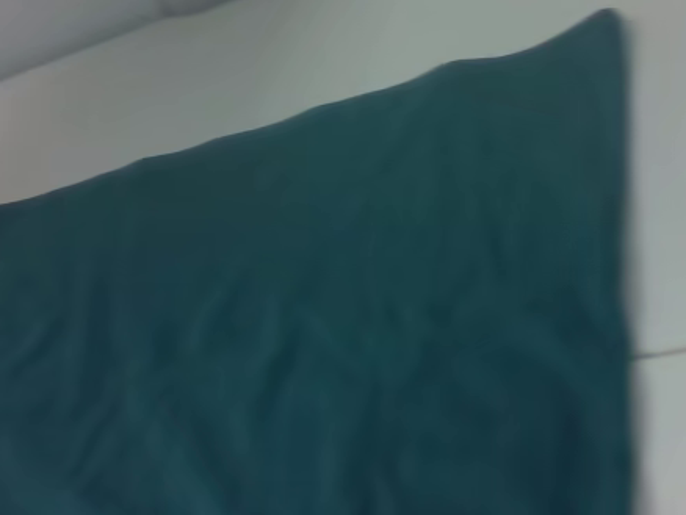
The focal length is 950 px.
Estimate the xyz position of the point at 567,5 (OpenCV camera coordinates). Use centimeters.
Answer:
(14.6, -16.4, 62.1)

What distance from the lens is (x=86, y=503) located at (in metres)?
0.440

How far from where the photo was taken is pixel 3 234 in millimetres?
736

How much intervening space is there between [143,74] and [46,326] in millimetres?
365

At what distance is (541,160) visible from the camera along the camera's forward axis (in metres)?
0.496

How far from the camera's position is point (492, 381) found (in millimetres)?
387

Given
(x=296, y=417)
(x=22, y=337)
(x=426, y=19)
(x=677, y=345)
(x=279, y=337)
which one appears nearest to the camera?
(x=677, y=345)

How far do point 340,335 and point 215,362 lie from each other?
0.071 m

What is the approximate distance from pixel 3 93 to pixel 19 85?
0.021 meters

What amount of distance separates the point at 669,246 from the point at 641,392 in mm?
82

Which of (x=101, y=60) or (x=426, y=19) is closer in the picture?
(x=426, y=19)

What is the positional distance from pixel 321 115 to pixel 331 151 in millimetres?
55

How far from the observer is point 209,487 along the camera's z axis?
0.411 metres

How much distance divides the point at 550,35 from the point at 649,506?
36.5 centimetres

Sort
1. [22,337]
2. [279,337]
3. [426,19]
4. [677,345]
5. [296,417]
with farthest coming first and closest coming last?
[426,19], [22,337], [279,337], [296,417], [677,345]

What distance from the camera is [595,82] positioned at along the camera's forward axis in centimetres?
53.3

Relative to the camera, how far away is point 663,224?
41.7 cm

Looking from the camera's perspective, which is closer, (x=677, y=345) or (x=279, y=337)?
(x=677, y=345)

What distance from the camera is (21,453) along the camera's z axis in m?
0.496

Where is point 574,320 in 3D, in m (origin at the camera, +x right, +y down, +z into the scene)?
(0.096, 0.026, 0.394)

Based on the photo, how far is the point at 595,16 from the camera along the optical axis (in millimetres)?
592

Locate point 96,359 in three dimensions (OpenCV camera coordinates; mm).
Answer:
(-139, 57, 535)

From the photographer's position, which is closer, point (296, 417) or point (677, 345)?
point (677, 345)
